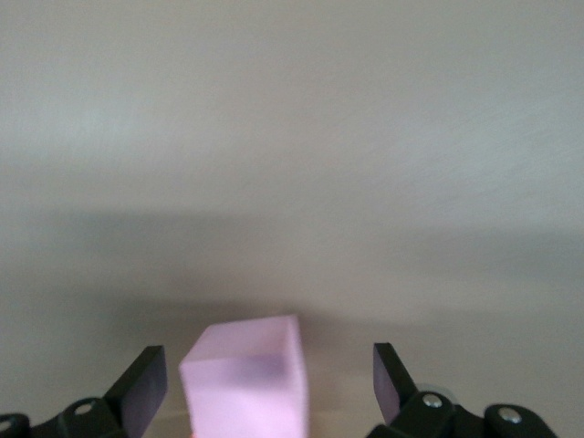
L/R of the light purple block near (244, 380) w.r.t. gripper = left
